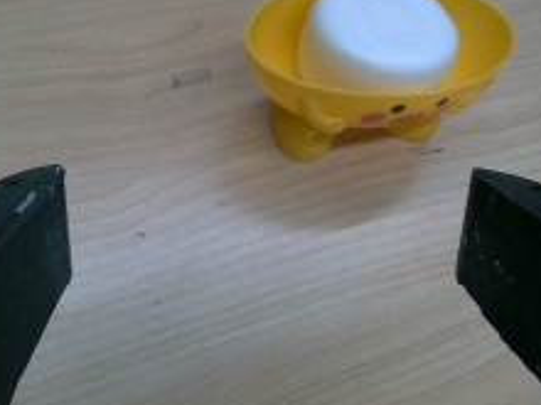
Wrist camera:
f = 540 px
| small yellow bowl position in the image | (480, 69) |
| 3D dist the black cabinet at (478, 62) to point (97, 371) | can't see any black cabinet |
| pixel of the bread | no bread in this image |
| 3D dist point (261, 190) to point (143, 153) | 0.06 metres |
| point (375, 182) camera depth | 0.26 metres |
